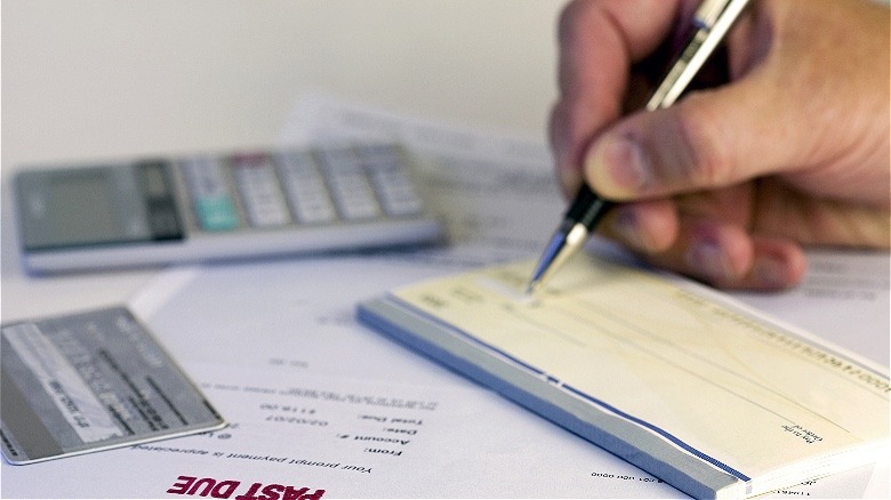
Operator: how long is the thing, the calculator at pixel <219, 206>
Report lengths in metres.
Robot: It measures roughly 0.118 metres.
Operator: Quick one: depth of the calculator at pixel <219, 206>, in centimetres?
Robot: 51.9 centimetres, roughly.
